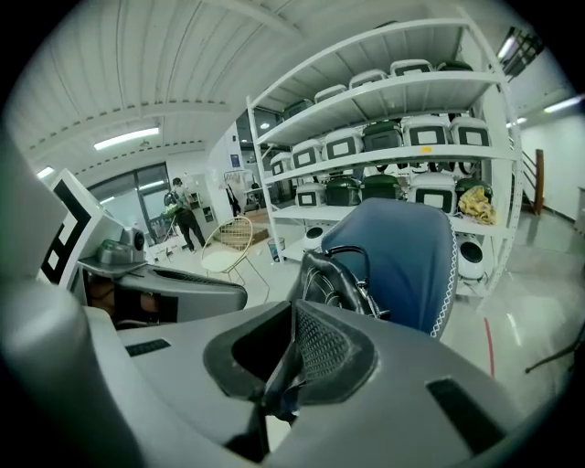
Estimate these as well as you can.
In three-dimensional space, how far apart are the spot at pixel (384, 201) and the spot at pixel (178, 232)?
I get 4.272 meters.

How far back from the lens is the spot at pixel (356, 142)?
About 0.818 meters from the camera.

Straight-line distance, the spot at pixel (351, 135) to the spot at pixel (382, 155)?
Best guess: 0.337 meters.

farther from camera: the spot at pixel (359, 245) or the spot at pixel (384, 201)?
The spot at pixel (359, 245), it's more distant.

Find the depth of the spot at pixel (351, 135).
I'd say 0.815 meters.

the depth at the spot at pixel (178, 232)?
That's 3.062 meters.

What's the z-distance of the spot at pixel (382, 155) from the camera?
0.620 meters.

